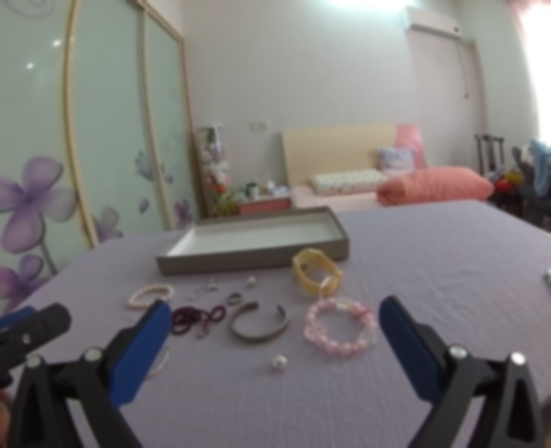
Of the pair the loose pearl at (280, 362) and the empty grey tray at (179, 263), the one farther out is the empty grey tray.
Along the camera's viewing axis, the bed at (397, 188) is 1.36 m out.
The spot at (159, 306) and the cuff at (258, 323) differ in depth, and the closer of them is the spot at (159, 306).
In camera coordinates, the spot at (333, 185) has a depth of 1.99 m.
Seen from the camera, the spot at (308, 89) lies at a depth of 2.22 m.
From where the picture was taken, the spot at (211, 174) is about 2.27 m away.
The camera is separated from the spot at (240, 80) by 2.20 m.
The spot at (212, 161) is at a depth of 2.23 m.
